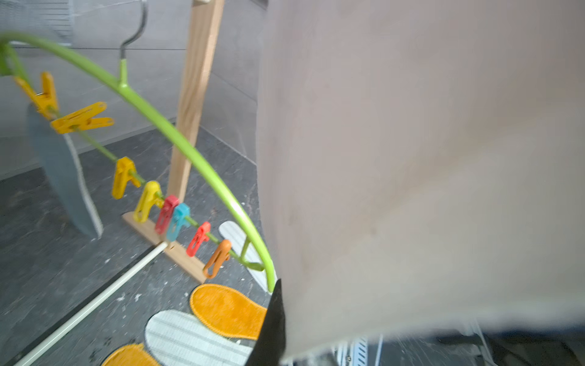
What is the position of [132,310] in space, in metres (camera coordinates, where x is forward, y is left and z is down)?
(0.359, 0.280, 0.223)

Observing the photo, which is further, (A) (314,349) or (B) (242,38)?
(B) (242,38)

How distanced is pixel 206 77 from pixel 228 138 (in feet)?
1.98

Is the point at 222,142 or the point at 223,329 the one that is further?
the point at 222,142

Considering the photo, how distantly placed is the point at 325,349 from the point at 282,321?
0.62 inches

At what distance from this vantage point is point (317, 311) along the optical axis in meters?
0.09

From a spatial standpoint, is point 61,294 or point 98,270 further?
point 98,270

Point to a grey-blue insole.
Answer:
(60, 171)

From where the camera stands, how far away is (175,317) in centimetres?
37.7

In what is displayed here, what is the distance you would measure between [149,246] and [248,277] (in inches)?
8.82

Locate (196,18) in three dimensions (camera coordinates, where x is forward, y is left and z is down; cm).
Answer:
(21.0, 9.9, -15.1)

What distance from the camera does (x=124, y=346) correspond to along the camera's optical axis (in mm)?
324

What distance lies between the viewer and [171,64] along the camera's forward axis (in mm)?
649

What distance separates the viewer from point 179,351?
350 mm

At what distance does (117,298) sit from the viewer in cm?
36.2

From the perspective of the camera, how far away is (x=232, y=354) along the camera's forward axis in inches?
14.89

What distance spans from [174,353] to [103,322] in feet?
0.41

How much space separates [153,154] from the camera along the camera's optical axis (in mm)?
605
